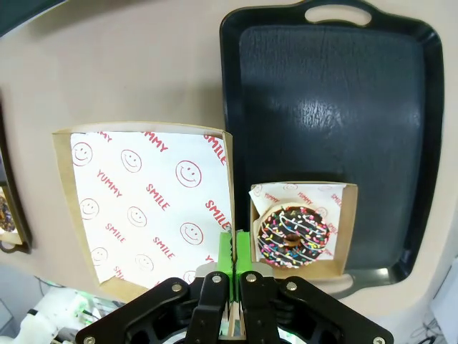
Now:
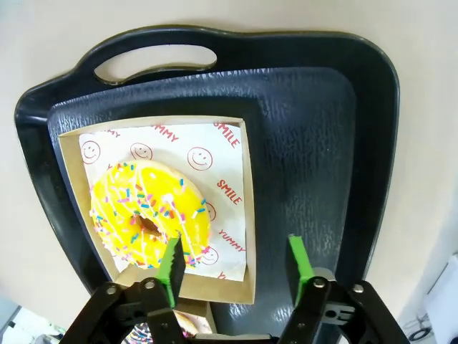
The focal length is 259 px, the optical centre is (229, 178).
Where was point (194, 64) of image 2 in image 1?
[354, 23]
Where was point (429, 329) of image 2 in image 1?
[434, 337]
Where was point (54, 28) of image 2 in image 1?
out of view
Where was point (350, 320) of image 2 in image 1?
on the gripper
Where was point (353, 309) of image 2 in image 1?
on the gripper
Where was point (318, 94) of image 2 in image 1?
[405, 47]
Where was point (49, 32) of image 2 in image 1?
out of view
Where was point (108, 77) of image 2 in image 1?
[305, 17]
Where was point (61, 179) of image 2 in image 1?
[236, 83]
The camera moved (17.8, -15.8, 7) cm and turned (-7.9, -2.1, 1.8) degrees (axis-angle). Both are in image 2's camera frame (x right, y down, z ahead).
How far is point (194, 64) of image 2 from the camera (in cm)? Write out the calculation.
In image 1: (354, 23)
Lens distortion: too large to triangulate
Depth ≈ 15.0 cm
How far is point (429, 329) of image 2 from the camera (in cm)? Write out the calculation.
In image 1: (434, 337)
Lens distortion: too large to triangulate
Depth ≈ 142.7 cm
